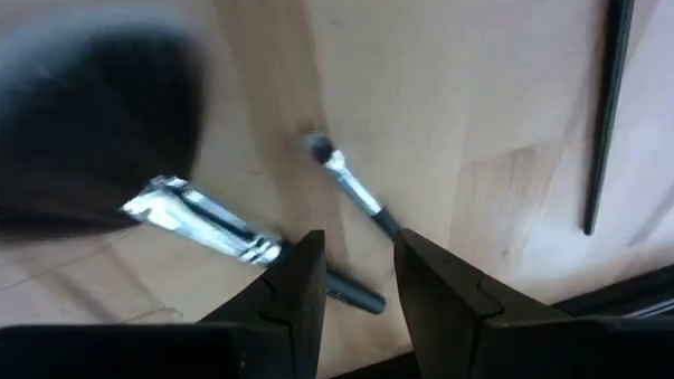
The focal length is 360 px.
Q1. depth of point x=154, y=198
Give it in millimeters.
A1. 103 mm.

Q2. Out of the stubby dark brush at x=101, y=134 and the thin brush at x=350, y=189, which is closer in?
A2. The stubby dark brush.

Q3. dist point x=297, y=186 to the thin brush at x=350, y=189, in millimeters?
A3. 19 mm.

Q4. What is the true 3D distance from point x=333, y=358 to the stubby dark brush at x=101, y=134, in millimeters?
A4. 179 mm.

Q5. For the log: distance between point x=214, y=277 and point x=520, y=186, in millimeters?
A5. 132 mm.

